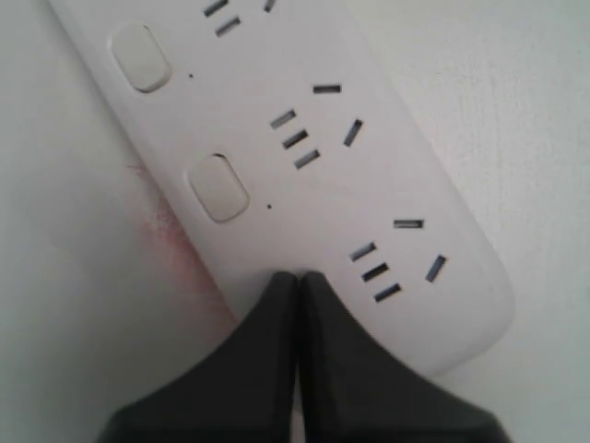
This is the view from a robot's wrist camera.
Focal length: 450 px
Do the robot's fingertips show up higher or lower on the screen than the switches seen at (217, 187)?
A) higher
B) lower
B) lower
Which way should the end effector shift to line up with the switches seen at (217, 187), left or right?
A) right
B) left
B) left
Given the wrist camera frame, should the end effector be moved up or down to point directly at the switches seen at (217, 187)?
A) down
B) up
B) up
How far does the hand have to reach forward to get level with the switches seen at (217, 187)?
1.6 cm
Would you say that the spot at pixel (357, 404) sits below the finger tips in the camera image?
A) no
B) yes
B) yes
